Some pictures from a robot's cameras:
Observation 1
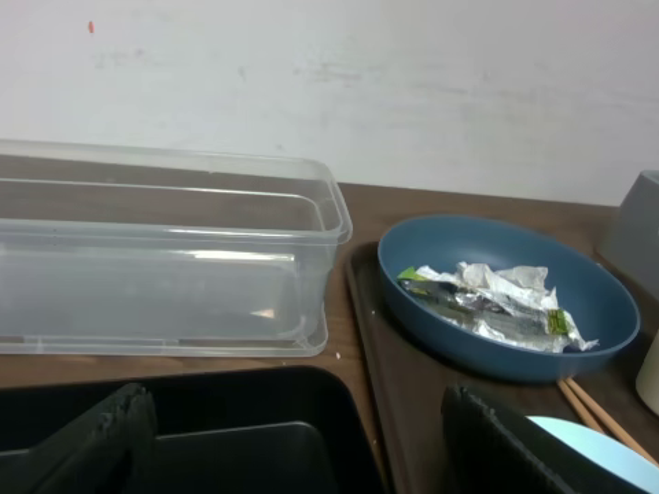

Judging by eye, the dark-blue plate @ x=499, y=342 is 11.9 inches from the camera.
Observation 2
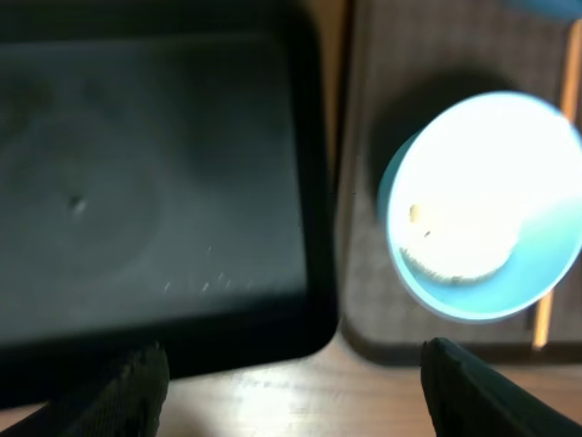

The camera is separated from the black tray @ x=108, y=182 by 8.4 inches.
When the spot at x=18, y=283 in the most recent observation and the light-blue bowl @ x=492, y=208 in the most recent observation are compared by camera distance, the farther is the light-blue bowl @ x=492, y=208 in the most recent observation.
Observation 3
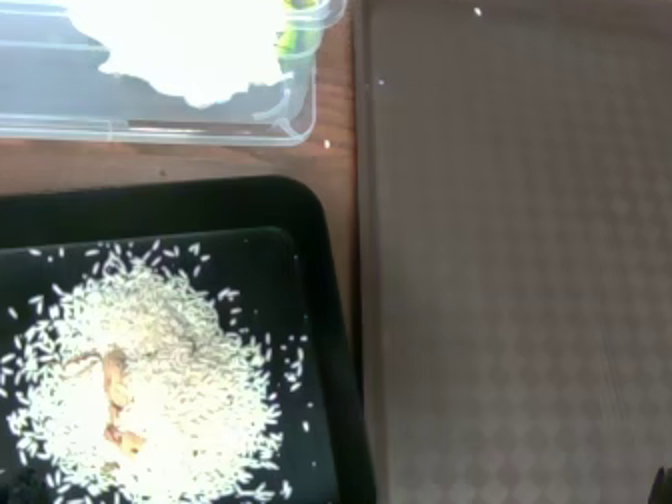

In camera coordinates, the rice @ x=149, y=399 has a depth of 12.2 inches.
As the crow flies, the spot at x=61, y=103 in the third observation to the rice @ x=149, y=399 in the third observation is 6.8 inches.
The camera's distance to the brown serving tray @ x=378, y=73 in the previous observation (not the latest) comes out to 9.2 inches.
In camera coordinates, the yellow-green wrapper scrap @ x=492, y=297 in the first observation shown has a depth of 13.1 inches.
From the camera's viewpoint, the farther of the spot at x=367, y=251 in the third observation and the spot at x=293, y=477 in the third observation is the spot at x=367, y=251 in the third observation.
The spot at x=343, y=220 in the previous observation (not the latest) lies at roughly 9.5 inches from the camera.
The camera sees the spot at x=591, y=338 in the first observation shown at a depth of 14.1 inches.
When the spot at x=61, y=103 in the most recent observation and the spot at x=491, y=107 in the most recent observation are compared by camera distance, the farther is the spot at x=491, y=107 in the most recent observation.
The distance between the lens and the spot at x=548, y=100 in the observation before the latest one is 10.0 inches.
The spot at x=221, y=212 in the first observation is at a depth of 15.3 inches.
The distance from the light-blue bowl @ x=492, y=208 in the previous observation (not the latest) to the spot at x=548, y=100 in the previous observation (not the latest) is 3.2 inches.
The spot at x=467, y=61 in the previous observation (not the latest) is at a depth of 9.5 inches.
